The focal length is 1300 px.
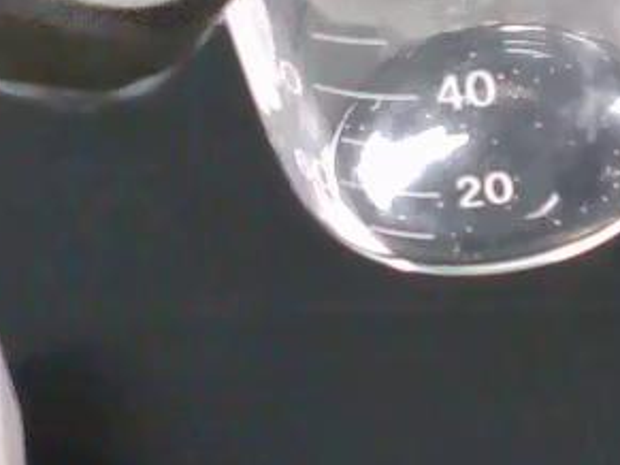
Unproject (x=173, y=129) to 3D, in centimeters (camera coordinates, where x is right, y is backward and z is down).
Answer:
(-7.8, -76.9, -6.0)

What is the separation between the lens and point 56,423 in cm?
56.8

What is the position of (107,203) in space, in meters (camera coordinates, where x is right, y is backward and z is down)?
(-0.106, -0.707, -0.015)

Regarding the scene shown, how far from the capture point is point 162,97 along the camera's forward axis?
800 millimetres

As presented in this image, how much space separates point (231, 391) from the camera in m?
0.577

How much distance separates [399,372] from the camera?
1.901ft

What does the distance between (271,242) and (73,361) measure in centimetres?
12.2

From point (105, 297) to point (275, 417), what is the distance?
124 mm

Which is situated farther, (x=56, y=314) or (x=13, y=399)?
(x=56, y=314)

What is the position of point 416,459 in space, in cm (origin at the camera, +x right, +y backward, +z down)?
(4.4, -53.3, 9.4)

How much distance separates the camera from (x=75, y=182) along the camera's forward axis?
0.727 m

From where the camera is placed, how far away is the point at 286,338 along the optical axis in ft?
1.984

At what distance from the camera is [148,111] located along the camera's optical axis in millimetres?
787

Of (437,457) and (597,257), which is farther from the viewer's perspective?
(597,257)

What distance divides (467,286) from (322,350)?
0.272 feet

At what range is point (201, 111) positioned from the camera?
784mm

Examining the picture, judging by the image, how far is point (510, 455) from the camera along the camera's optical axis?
53.0 cm

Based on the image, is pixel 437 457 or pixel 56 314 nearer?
pixel 437 457

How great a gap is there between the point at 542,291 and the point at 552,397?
7.7 centimetres

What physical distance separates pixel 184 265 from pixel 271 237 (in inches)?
1.85

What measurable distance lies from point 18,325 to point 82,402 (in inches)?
2.63
